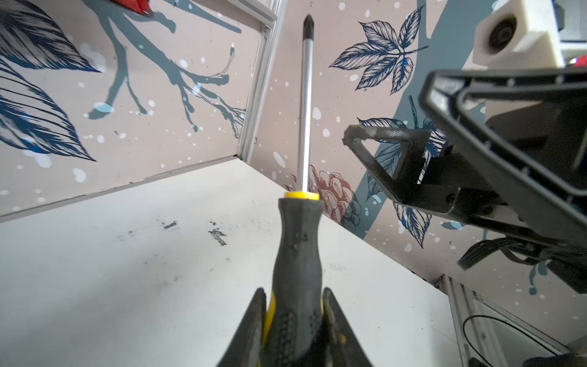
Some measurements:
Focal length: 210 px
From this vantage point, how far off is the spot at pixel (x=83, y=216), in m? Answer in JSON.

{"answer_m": 0.359}

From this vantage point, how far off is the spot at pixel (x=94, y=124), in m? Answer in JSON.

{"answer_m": 0.393}

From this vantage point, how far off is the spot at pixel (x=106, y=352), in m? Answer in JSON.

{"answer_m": 0.233}

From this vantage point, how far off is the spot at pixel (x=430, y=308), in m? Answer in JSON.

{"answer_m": 0.449}

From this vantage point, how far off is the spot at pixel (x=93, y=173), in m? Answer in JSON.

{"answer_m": 0.422}

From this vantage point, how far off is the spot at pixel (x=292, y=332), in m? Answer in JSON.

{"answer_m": 0.065}

